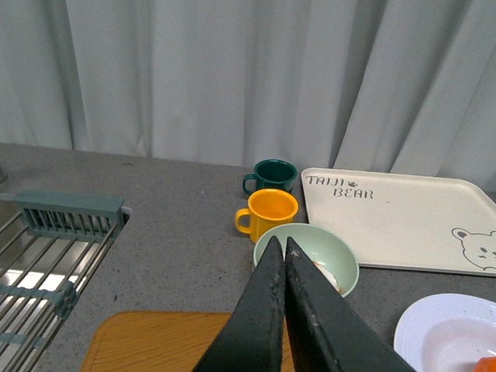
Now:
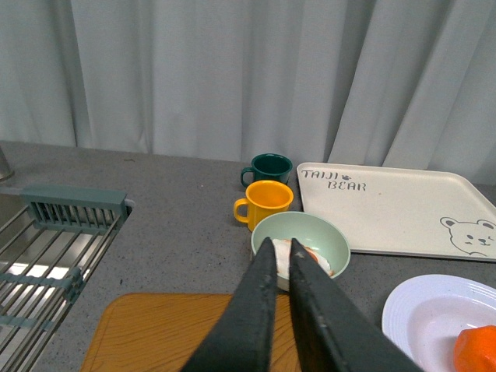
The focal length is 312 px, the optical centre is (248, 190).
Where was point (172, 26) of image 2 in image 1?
[172, 25]
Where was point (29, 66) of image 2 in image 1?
[23, 66]
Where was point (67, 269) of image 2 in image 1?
[61, 279]
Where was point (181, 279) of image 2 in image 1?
[179, 294]
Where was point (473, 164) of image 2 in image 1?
[486, 171]
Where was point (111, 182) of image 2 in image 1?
[108, 187]
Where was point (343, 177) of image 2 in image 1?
[349, 183]
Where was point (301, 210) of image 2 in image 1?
[306, 220]
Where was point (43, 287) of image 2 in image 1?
[34, 299]
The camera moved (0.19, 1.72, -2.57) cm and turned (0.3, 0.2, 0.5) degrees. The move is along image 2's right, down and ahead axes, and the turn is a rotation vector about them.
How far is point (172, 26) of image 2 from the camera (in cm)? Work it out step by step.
Match in image 1: (172, 25)
Lens distortion: small
Without the rotation = (172, 25) rotated by (-0.3, -0.2, -0.5) degrees = (170, 28)
Disparity in x = 170 - 172 = -2 px, too small to triangulate
Depth ≈ 57.2 cm
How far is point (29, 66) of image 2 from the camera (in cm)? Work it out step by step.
Match in image 1: (23, 66)
Lens distortion: small
Without the rotation = (23, 66) rotated by (-0.3, -0.2, -0.5) degrees = (21, 70)
Disparity in x = 21 - 29 = -8 px, too small to triangulate
Depth ≈ 63.7 cm
